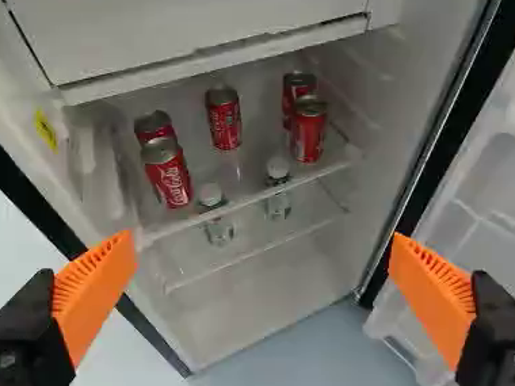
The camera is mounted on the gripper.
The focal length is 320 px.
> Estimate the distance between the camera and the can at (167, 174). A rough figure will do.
About 45 cm
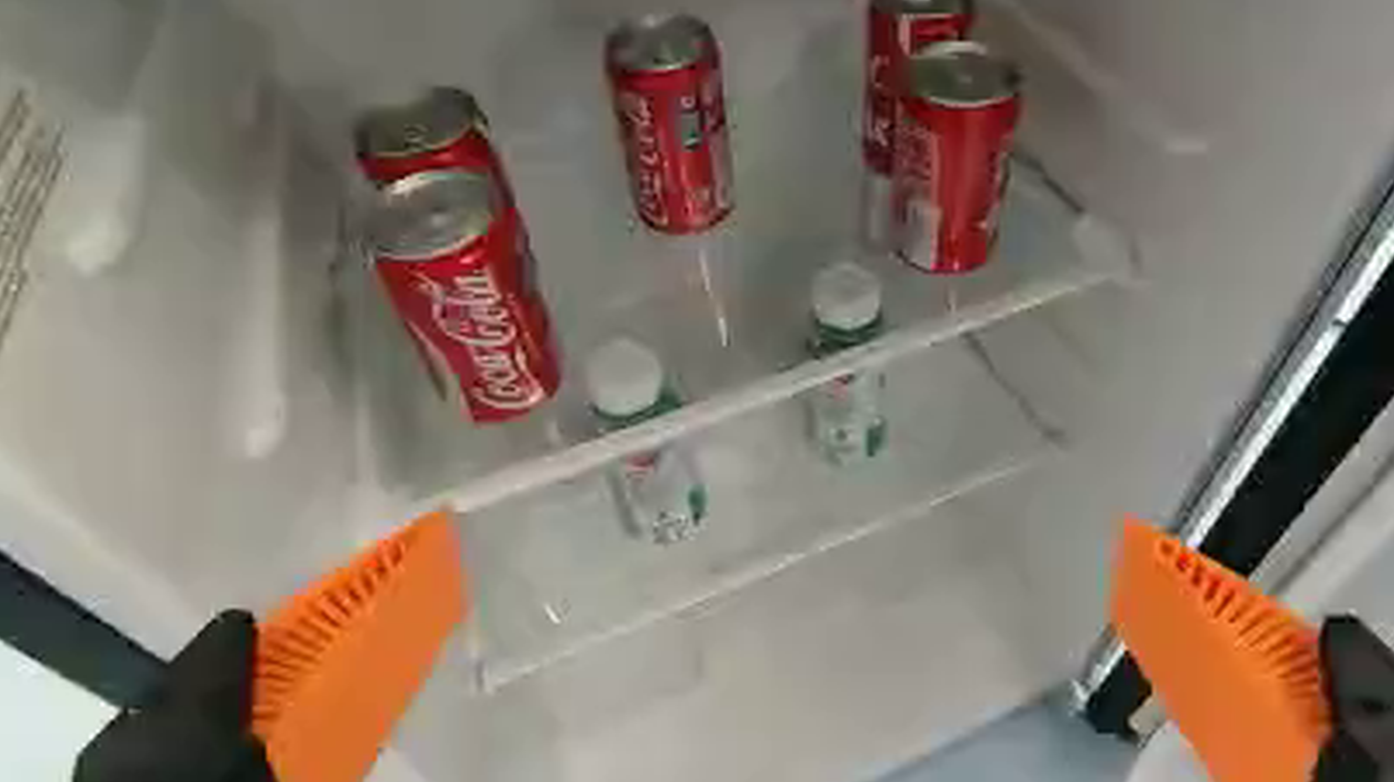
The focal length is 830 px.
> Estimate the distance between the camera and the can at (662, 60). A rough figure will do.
About 39 cm
